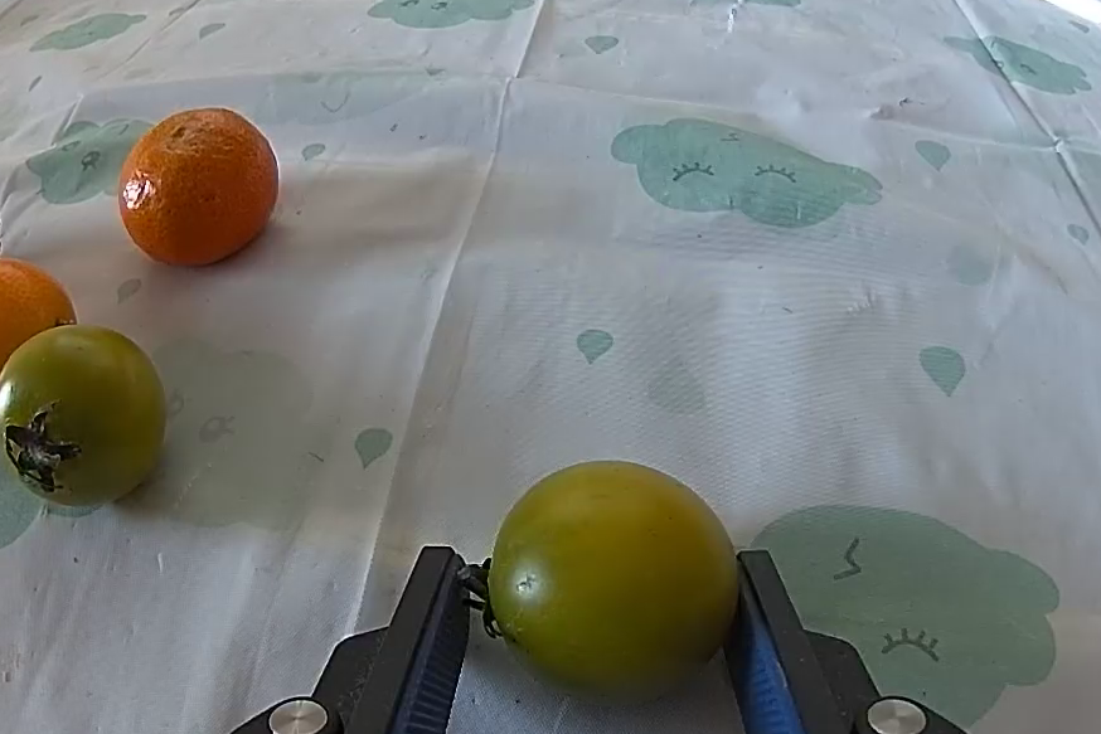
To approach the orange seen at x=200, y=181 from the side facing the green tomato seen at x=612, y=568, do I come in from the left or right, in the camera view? right
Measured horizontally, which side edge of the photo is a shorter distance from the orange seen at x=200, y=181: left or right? left
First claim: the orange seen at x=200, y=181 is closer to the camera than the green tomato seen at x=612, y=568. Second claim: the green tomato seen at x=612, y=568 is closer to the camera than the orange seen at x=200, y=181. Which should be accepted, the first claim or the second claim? the second claim
